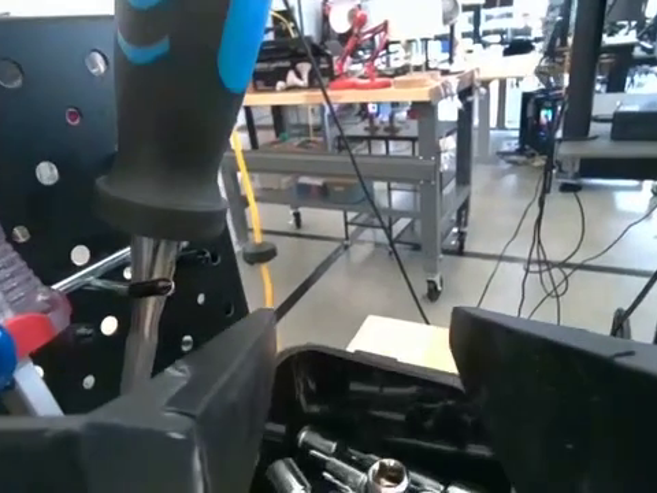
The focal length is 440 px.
### Aligning with the blue-and-black screwdriver at [170, 123]. Lateral correction? Vertical correction?
0.045 meters left and 0.048 meters up to line up with the blue-and-black screwdriver at [170, 123].

### What's the depth to the blue-and-black screwdriver at [170, 123]?
Maybe 0.097 meters.

